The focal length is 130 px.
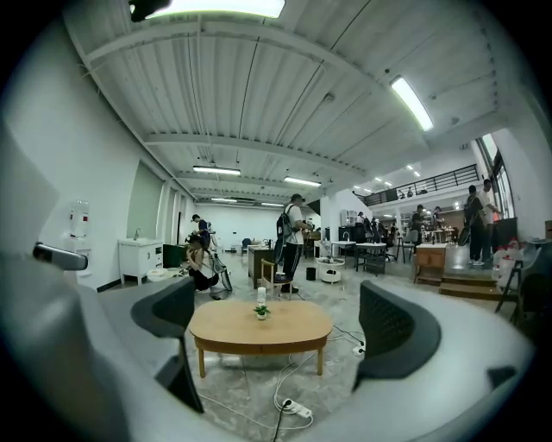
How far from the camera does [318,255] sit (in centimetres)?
471.1

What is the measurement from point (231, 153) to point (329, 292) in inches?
140.93

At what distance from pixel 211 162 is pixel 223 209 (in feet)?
9.720

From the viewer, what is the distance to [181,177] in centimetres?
353.0

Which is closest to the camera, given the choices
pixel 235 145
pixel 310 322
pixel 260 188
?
pixel 310 322

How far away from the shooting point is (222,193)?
5.017 meters

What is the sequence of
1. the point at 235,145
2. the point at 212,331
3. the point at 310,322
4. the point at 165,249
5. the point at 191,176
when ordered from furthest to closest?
the point at 191,176, the point at 165,249, the point at 235,145, the point at 310,322, the point at 212,331

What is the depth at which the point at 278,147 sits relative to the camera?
98.27 inches

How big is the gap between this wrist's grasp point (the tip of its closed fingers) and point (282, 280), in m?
1.835

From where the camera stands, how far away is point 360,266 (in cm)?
366.8

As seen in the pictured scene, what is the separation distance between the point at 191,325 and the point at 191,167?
13.122ft

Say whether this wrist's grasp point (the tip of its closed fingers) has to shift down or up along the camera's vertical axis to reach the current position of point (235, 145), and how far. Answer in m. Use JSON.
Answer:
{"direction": "up", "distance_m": 1.421}

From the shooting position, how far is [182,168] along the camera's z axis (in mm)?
3357

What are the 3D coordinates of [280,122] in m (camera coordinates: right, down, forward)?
(0.108, -1.603, 1.904)

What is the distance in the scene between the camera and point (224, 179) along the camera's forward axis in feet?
12.967

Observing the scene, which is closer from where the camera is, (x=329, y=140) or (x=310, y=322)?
(x=310, y=322)

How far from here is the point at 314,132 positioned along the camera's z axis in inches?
82.40

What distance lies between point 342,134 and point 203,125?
2.558 meters

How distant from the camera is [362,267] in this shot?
352.1cm

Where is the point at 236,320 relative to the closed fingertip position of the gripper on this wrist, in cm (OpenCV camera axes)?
(-25.1, 65.8, 63.1)

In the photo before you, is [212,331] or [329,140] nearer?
[212,331]

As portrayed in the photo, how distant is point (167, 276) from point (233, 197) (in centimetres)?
384.9

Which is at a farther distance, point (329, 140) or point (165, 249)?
point (165, 249)

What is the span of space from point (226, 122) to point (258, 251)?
7.822ft

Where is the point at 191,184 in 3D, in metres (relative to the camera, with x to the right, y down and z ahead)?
(-3.235, -1.284, 4.478)

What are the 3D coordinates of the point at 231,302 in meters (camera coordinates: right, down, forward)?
(-0.370, 0.739, 0.980)

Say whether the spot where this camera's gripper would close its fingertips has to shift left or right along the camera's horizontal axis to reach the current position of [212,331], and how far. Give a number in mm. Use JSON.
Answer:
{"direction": "left", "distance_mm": 368}
